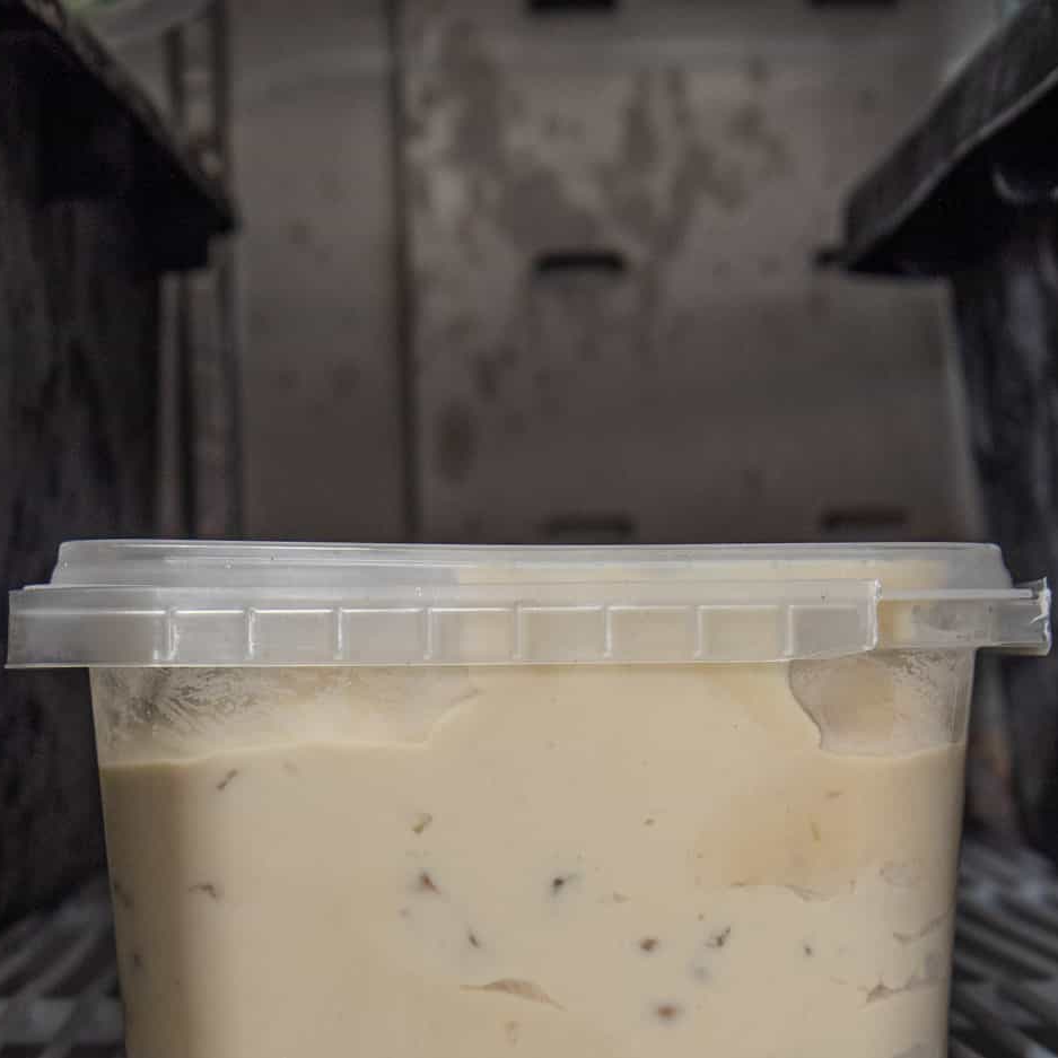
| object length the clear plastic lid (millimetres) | 136 |
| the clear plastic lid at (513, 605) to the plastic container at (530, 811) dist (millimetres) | 28 |
